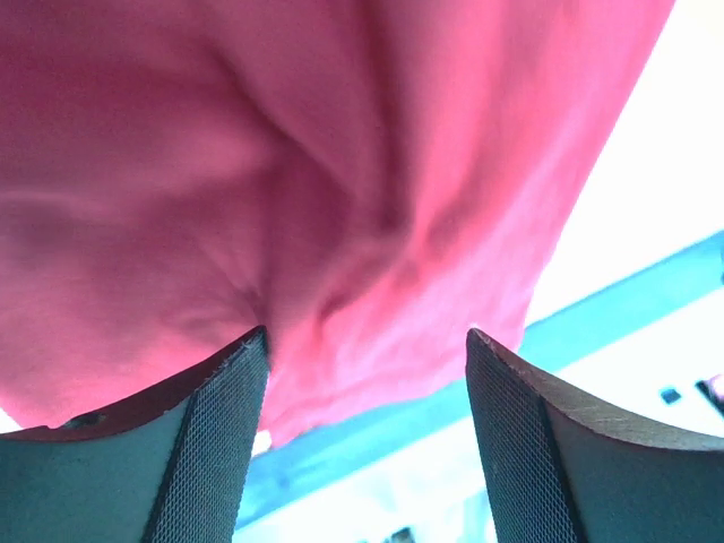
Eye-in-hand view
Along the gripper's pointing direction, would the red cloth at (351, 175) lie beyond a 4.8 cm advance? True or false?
false
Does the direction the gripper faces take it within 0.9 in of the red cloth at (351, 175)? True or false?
false
